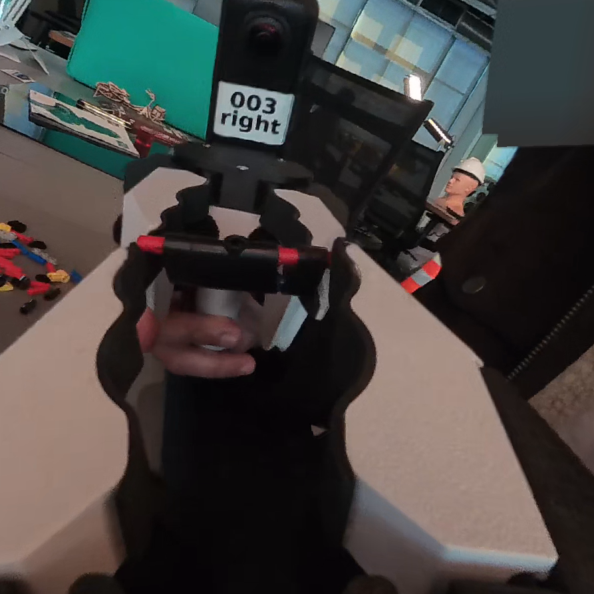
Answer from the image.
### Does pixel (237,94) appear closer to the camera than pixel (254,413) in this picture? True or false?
true

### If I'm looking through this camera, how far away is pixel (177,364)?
261 millimeters

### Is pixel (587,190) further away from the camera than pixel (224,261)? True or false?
true

